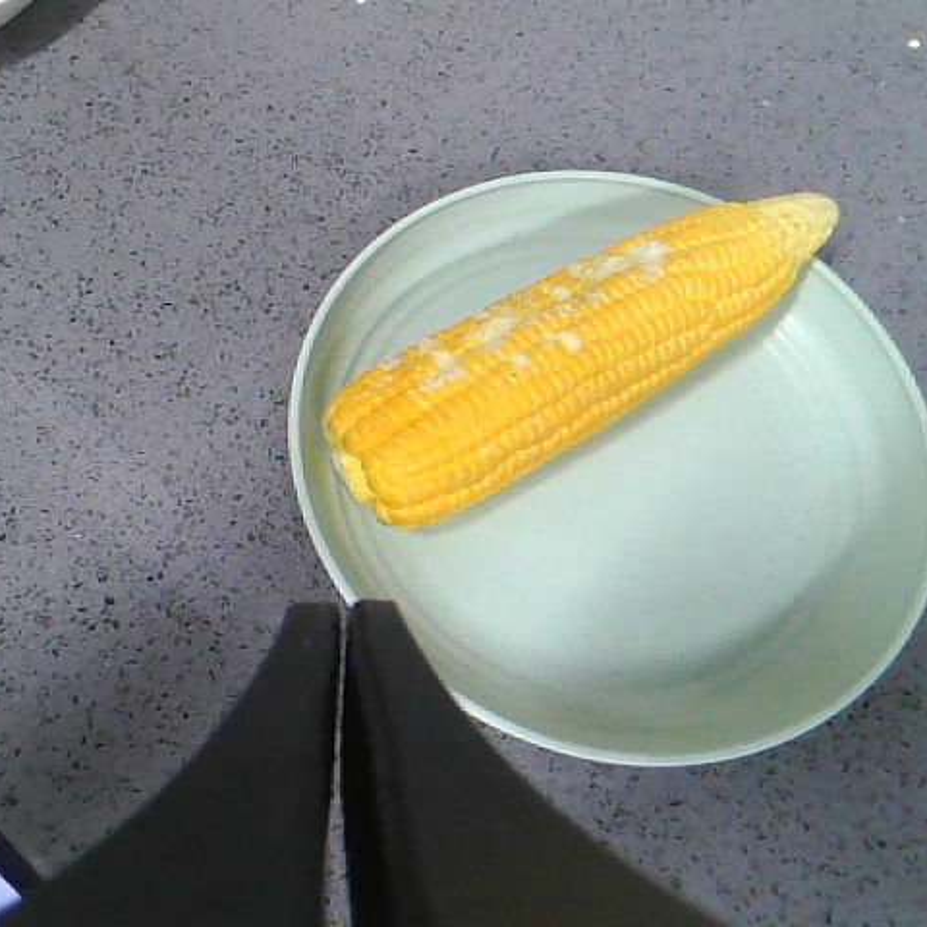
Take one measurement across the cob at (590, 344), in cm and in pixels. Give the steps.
True size ~ 4.6 cm
Opposite edges: (551, 275), (628, 411)
Size in pixels = sqrt((628 - 551)**2 + (411 - 275)**2) = 156 px
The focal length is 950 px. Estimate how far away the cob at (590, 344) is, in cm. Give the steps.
Depth = focal length * true size / size in pixels = 950 * 4.6 / 156 = 28.0 cm
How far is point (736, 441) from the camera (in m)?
0.307
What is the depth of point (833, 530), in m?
0.295
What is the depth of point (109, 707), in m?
0.267
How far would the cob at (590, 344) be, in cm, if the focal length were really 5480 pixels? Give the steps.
Depth = focal length * true size / size in pixels = 5480 * 4.6 / 156 = 161.6 cm
